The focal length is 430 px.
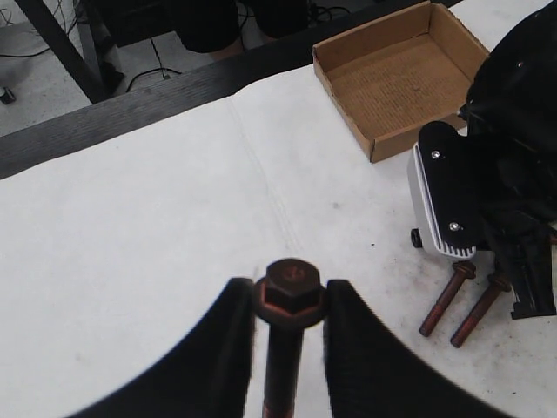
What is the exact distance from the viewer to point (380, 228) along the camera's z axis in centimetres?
40.7

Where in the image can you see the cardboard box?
(396, 83)

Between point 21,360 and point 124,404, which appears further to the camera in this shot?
point 21,360

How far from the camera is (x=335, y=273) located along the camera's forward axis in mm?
390

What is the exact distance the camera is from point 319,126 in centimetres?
47.7

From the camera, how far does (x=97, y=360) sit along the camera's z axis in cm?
37.6

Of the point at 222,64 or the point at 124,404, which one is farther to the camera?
the point at 222,64

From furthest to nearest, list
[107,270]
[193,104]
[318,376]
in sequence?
1. [193,104]
2. [107,270]
3. [318,376]

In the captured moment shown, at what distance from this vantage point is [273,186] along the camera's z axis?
0.445 metres

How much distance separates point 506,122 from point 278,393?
0.613 feet

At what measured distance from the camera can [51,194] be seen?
1.555 ft

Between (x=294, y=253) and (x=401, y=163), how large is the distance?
0.479 ft

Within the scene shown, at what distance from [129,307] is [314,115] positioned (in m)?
0.277

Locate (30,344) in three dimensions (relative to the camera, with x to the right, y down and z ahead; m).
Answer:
(-0.224, 0.139, 0.392)

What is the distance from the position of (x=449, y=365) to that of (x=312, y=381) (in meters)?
0.108

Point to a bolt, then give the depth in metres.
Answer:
(292, 279), 0.105 metres

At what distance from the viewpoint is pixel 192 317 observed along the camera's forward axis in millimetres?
385

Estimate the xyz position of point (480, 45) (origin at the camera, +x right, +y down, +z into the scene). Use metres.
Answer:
(0.215, -0.154, 0.461)

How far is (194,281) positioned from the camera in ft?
1.319
